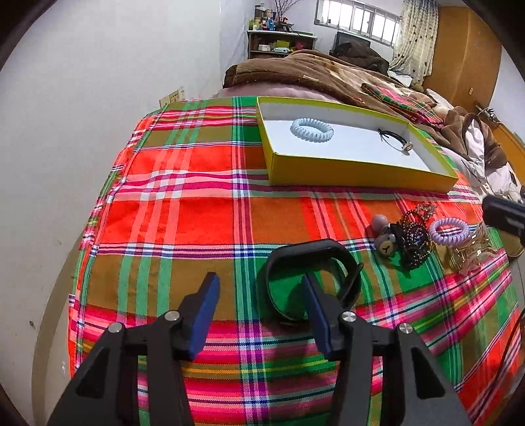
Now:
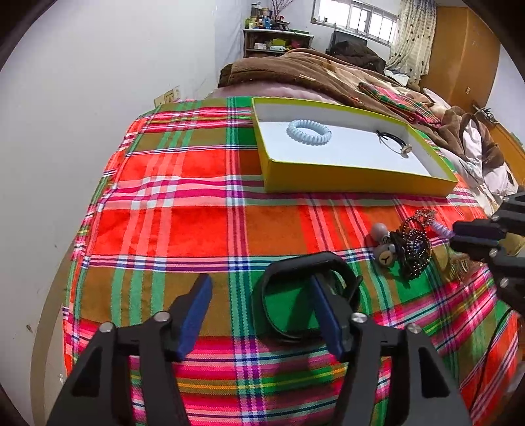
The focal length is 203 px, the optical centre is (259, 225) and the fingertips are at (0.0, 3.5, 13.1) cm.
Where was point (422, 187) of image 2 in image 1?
[422, 183]
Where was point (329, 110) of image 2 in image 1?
[332, 109]
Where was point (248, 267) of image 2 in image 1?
[252, 253]
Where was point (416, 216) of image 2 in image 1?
[416, 209]
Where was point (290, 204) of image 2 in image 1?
[293, 196]
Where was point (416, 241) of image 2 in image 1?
[416, 233]
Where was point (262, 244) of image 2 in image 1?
[266, 232]
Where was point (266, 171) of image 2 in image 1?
[271, 165]
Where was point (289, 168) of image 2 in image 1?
[293, 161]
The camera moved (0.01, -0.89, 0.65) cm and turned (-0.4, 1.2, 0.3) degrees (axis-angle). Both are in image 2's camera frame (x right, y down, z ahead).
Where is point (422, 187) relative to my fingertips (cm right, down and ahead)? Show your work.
Same point in image 1: (422, 183)
Lens distortion: too large to triangulate
Depth by eye ≈ 17.7 cm
Right of the camera ≈ 19.1 cm
Down from the camera ≈ -4.4 cm
Offset = (right, down, depth) − fingertips = (19.1, -4.4, 17.7) − (0.0, 3.5, 13.1) = (19.1, -7.9, 4.6) cm
Would closing now pinch that exact spot? no
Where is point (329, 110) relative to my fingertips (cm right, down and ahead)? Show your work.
Same point in image 1: (332, 109)
Lens distortion: too large to triangulate
Depth by eye ≈ 24.6 cm
Right of the camera ≈ 10.3 cm
Down from the camera ≈ -16.7 cm
Offset = (right, down, depth) − fingertips = (10.3, -16.7, 24.6) − (0.0, 3.5, 13.1) = (10.3, -20.2, 11.5) cm
Would closing now pinch that exact spot? no
